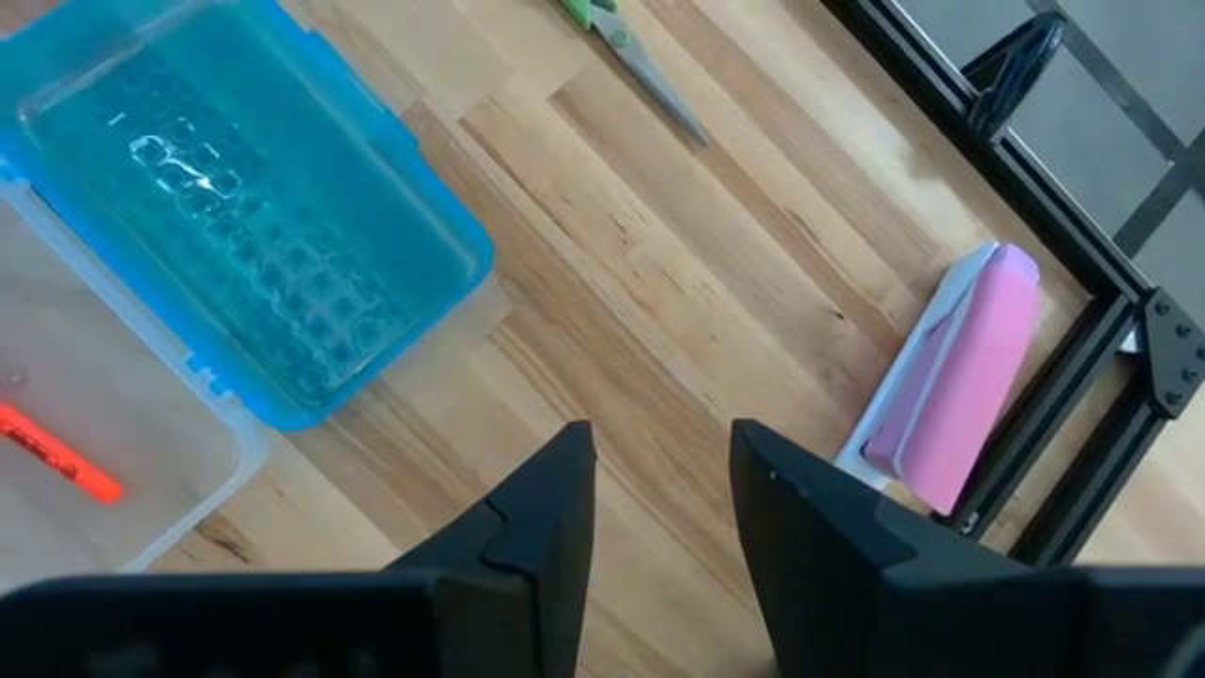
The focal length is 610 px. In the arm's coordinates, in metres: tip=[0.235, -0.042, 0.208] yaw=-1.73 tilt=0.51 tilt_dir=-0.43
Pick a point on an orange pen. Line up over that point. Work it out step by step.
Orange pen: pixel (23, 432)
Where the gripper would land: (572, 429)
Error right in the picture ≈ -0.250 m
Error up in the picture ≈ -0.003 m
Picture right, in the arm's axes = (cos(yaw), sin(yaw)) = (cos(-1.73), sin(-1.73)) = (-0.159, -0.987)
Picture up, in the arm's axes = (-sin(yaw), cos(yaw)) = (0.987, -0.159)
Move = error right · picture right + error up · picture up = -0.250 · (-0.159, -0.987) + (-0.003) · (0.987, -0.159) = (0.037, 0.247) m
Goal = tip + move = (0.235, -0.042) + (0.037, 0.247) = (0.272, 0.205) m
Distance to move = √(0.037² + 0.247²) = 0.250 m
Already lined up (within 0.02 m)? 0.250 ≥ 0.02, so no
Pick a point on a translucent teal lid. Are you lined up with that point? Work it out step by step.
Translucent teal lid: pixel (202, 140)
Where the gripper would land: (572, 429)
Error right in the picture ≈ -0.192 m
Error up in the picture ≈ 0.144 m
Picture right, in the arm's axes = (cos(yaw), sin(yaw)) = (cos(-1.73), sin(-1.73)) = (-0.159, -0.987)
Picture up, in the arm's axes = (-sin(yaw), cos(yaw)) = (0.987, -0.159)
Move = error right · picture right + error up · picture up = -0.192 · (-0.159, -0.987) + 0.144 · (0.987, -0.159) = (0.173, 0.167) m
Goal = tip + move = (0.235, -0.042) + (0.173, 0.167) = (0.408, 0.125) m
Distance to move = √(0.173² + 0.167²) = 0.240 m
Lined up (within 0.02 m)? 0.240 ≥ 0.02, so no
